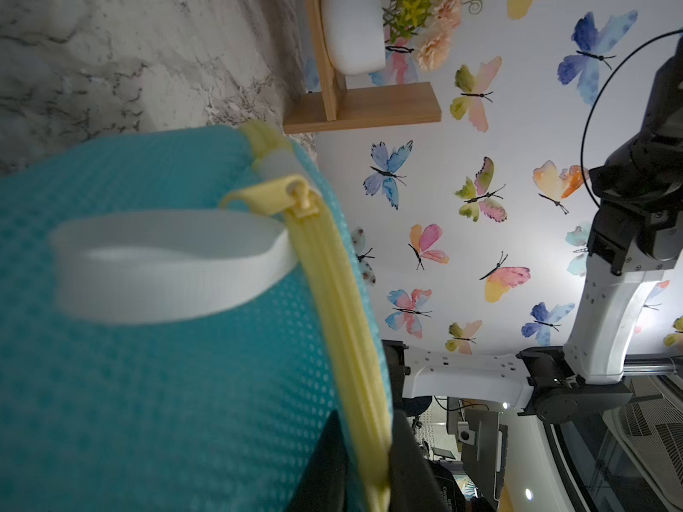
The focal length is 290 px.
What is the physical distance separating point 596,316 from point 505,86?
43.1 centimetres

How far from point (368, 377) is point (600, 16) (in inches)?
29.02

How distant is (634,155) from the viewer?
27.1 centimetres

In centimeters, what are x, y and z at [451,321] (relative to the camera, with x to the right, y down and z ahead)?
(30.4, 16.8, 76.1)

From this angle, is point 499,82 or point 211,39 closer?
point 211,39

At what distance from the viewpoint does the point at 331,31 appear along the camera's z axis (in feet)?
1.13

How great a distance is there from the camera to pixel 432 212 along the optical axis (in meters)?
0.66

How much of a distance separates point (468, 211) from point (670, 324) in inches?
24.05

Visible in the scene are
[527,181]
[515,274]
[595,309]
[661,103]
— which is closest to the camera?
[661,103]

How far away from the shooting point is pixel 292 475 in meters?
0.08

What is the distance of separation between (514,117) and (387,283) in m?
0.45

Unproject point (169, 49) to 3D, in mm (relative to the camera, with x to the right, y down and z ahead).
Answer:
(-122, -139, 222)

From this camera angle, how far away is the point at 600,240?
33.6 centimetres

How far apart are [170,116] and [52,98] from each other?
76mm

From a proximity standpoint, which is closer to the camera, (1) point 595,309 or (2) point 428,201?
(1) point 595,309

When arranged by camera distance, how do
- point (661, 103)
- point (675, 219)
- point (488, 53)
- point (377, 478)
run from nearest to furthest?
point (377, 478), point (661, 103), point (675, 219), point (488, 53)

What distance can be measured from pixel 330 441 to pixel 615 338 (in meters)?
0.45

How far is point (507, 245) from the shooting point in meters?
0.66

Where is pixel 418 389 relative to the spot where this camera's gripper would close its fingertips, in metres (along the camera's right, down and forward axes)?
(0.106, 0.134, 0.319)

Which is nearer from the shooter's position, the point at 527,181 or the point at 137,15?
the point at 137,15

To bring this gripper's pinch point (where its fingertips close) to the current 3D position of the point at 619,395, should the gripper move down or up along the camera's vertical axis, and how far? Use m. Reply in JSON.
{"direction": "down", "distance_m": 0.128}

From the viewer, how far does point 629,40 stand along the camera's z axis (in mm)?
475

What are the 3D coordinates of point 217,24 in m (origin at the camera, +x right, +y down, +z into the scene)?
(-0.114, -0.201, 0.282)

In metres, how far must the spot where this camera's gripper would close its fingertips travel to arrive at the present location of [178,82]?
0.25

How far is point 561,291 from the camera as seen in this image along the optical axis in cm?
67.1

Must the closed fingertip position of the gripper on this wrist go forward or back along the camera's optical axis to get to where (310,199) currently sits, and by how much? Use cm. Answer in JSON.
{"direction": "back", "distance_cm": 2.6}

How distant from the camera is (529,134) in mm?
562
